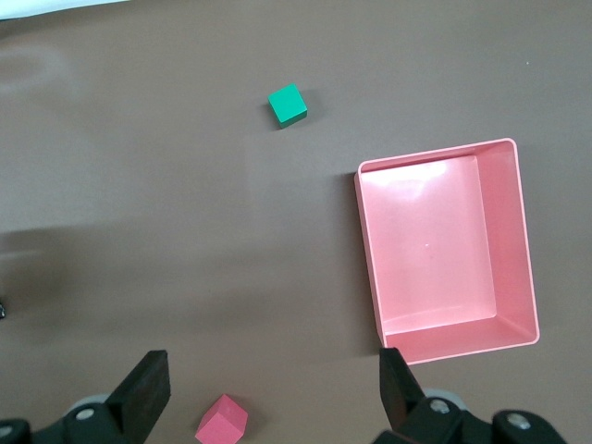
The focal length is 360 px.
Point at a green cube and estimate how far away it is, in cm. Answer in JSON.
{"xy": [287, 102], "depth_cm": 57.5}
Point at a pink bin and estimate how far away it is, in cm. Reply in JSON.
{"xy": [442, 210], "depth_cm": 63.1}
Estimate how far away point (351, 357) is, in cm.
65.4
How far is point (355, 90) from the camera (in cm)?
61.7
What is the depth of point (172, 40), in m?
0.611
